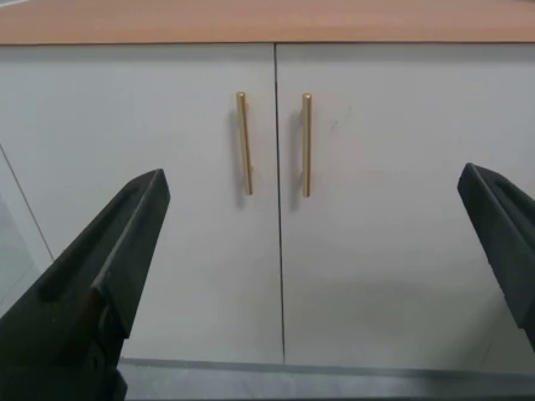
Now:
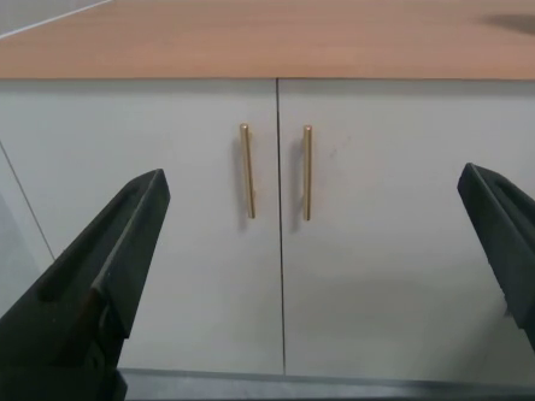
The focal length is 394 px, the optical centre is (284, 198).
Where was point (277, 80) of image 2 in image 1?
[275, 44]
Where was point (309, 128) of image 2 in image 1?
[308, 96]
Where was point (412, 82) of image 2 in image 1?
[417, 46]
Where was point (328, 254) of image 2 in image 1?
[329, 235]
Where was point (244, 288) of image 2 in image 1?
[241, 272]
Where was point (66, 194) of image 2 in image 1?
[57, 171]
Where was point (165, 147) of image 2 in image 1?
[159, 119]
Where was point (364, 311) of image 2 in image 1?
[366, 296]
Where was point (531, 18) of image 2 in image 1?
out of view
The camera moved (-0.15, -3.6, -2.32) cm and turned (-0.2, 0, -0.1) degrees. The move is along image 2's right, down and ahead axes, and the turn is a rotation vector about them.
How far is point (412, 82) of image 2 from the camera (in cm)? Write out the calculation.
In image 1: (417, 46)
Lens distortion: small
With the camera's turn undone = (417, 46) rotated by (0.2, 0, 0.1) degrees = (417, 45)
Disparity in y = 45 - 82 = -37 px
Pixels from centre = 45 - 198 = -153 px
Depth = (focal length * move down - pixels from centre * move ahead) / disparity = (394 * (-3.6) - (-153) * (-2.32)) / (-37) = (-1418.4 - 354.96) / (-37) = -1773.36 / (-37) = 47.9 cm
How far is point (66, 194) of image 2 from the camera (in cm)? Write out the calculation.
In image 1: (57, 171)
Lens distortion: small
With the camera's turn undone = (57, 171) rotated by (0.2, 0, 0.1) degrees = (57, 169)
Disparity in y = 169 - 194 = -25 px
Pixels from centre = 169 - 198 = -29 px
Depth = (focal length * move down - pixels from centre * move ahead) / disparity = (394 * (-3.6) - (-29) * (-2.32)) / (-25) = (-1418.4 - 67.28) / (-25) = -1485.68 / (-25) = 59.4 cm
